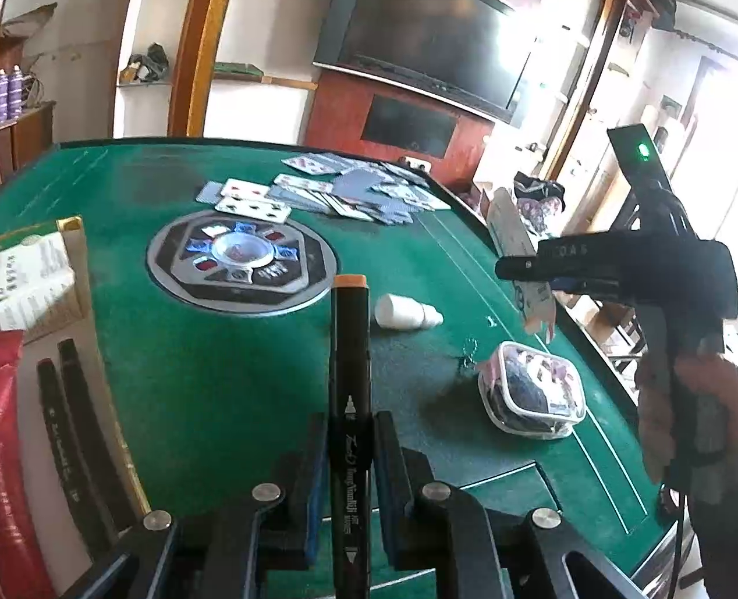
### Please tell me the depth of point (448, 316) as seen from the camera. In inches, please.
14 inches.

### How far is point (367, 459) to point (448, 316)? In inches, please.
10 inches.

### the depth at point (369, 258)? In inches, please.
16 inches.

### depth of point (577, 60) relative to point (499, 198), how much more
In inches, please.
55 inches.

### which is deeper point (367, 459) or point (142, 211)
Point (142, 211).

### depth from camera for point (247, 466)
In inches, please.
7 inches.

